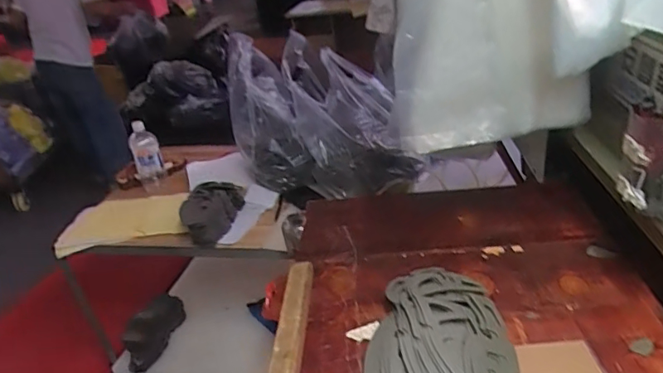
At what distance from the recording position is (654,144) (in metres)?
0.510

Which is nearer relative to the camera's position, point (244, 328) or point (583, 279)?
point (583, 279)

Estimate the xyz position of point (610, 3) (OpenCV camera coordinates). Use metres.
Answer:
(0.330, -0.216, 0.571)

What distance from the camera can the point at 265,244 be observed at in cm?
119.8

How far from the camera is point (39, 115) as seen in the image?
93.78 inches

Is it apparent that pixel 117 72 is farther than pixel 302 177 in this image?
Yes

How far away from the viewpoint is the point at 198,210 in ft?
3.864

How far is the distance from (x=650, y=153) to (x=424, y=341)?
32.0 cm

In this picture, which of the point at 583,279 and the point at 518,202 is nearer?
the point at 583,279

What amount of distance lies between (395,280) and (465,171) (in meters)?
0.680

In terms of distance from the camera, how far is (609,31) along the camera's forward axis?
1.863 ft

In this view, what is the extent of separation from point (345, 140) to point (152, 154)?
0.566 metres

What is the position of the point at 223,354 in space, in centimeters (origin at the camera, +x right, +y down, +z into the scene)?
(-32.0, 49.6, 142.5)

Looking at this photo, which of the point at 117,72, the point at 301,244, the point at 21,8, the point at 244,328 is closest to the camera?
the point at 301,244

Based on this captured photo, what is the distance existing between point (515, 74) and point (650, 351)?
360 mm

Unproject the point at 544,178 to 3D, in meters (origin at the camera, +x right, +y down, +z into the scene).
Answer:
(0.407, -0.015, 0.923)

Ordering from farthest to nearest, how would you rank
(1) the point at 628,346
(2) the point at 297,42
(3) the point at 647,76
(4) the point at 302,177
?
1. (4) the point at 302,177
2. (2) the point at 297,42
3. (3) the point at 647,76
4. (1) the point at 628,346

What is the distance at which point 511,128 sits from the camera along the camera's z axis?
0.646 meters

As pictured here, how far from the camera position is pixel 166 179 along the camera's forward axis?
1.472 meters

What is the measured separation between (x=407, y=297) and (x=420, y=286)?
2.4 centimetres

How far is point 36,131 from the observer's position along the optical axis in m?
2.444

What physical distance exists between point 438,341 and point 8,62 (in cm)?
241.2

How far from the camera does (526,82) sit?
0.621 metres
